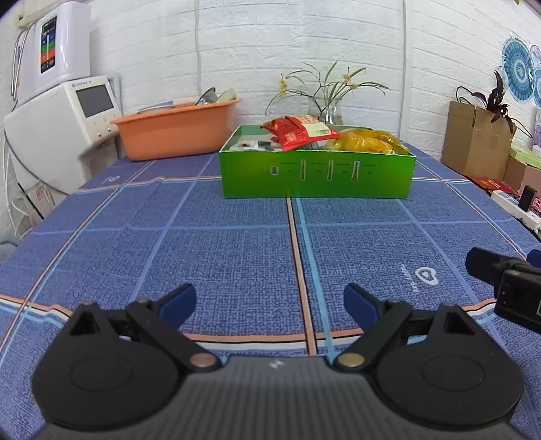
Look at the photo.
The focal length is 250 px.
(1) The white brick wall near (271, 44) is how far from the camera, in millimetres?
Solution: 597
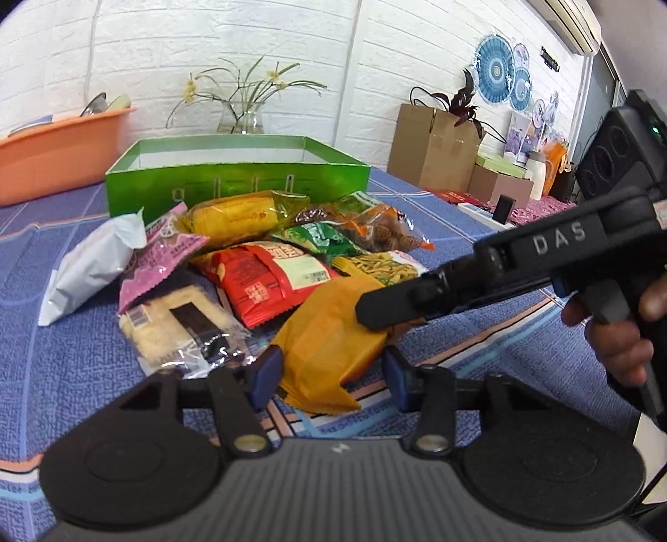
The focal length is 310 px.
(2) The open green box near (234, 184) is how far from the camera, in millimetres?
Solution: 267
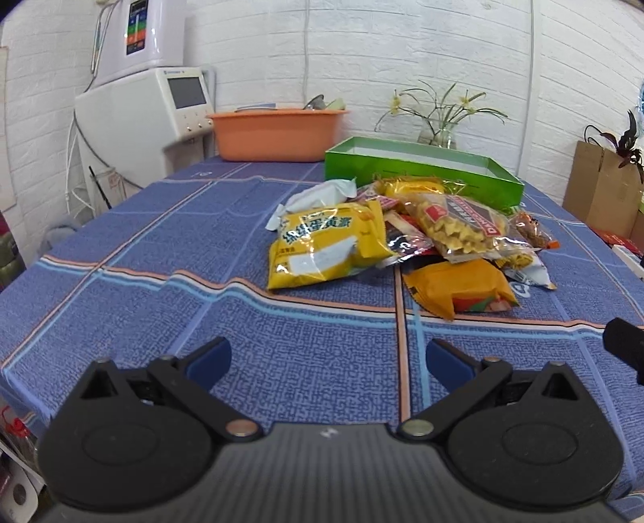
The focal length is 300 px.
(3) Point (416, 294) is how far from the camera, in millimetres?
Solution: 227
